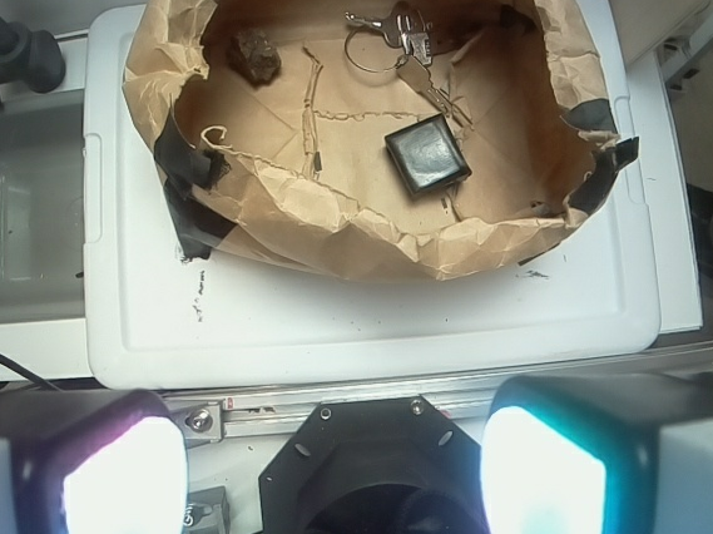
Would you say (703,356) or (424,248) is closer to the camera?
(424,248)

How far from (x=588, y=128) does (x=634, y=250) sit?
0.526ft

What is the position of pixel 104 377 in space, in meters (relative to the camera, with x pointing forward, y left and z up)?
(0.277, 0.180, -0.080)

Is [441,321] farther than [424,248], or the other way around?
[441,321]

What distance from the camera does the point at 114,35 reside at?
0.301 meters

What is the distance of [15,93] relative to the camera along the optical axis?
30.2 centimetres

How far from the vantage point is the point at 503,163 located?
30.3 cm

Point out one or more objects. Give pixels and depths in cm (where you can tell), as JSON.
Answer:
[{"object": "black hexagonal plate", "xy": [371, 483]}, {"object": "white lid", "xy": [366, 320], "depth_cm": 28.9}]

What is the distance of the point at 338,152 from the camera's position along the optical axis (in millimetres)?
299

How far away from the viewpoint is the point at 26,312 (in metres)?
0.288

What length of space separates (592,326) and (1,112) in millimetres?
491

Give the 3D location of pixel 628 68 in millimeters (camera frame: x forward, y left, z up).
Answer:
(314, -211, 153)

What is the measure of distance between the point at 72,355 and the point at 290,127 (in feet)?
0.766

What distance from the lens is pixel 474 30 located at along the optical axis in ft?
1.014

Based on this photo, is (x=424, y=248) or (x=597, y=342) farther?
(x=597, y=342)

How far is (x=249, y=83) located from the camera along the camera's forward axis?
0.979 feet

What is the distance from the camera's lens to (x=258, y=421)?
280 mm

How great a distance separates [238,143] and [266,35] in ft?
0.278
